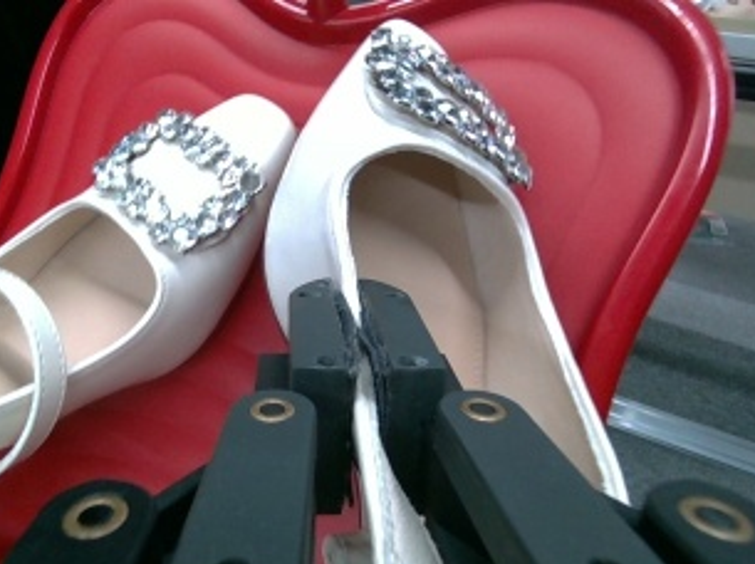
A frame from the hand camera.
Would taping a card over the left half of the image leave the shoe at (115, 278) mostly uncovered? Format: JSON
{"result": "no"}

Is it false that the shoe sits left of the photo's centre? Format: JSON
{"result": "no"}

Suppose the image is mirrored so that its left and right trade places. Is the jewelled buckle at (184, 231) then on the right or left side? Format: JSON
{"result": "right"}

